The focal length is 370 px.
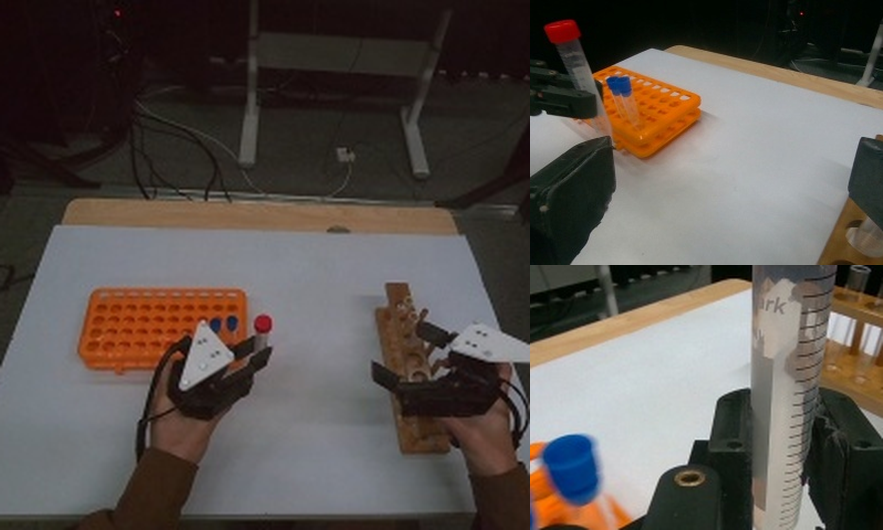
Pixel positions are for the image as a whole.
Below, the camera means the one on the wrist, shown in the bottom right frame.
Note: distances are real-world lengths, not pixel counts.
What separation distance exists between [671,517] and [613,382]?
319 millimetres

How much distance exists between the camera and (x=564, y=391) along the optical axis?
1.180 feet

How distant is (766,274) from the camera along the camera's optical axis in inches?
2.62

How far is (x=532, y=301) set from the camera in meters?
2.080

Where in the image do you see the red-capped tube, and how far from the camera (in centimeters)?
[792, 364], 7.2 centimeters

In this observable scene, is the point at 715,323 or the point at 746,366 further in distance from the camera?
the point at 715,323

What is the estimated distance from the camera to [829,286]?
65 millimetres

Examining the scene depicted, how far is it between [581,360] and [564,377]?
1.29 inches

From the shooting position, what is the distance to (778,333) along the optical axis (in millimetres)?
70

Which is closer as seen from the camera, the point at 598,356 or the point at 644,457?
the point at 644,457

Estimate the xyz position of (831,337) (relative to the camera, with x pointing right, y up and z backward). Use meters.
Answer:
(0.149, 0.072, -0.428)

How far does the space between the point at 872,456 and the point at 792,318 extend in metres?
0.031

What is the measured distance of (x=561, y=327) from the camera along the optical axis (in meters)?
1.928

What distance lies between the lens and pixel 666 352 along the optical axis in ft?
1.352

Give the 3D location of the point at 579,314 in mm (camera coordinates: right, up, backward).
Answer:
(-657, 432, -2034)

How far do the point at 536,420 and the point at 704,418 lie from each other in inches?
5.55

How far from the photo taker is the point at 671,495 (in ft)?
0.215

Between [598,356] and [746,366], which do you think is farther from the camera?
[598,356]
